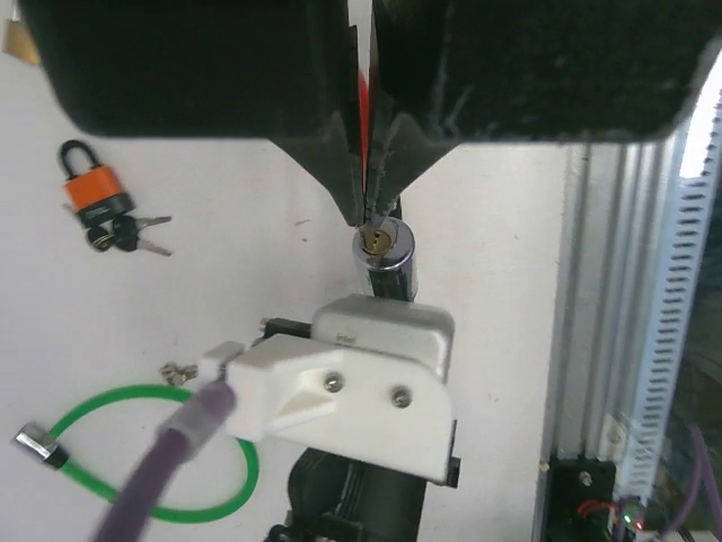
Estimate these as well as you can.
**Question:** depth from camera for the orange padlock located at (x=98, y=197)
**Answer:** 14.6 inches.

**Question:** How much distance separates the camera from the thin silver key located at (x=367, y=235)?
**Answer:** 6.8 inches.

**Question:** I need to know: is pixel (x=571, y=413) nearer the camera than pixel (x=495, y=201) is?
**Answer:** No.

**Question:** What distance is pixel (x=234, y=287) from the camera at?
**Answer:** 16.5 inches.

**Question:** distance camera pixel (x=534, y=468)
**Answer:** 18.9 inches.

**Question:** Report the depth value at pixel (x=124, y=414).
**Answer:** 18.6 inches.

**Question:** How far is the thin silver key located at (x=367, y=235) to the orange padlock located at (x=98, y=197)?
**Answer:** 12.0 inches.

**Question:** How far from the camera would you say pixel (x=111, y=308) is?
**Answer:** 17.0 inches.

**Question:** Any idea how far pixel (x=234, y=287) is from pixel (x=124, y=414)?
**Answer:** 8.0 inches.

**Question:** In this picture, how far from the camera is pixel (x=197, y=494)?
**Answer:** 19.9 inches.

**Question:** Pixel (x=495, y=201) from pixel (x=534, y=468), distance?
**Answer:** 11.9 inches.

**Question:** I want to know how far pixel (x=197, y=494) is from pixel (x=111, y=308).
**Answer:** 9.5 inches.

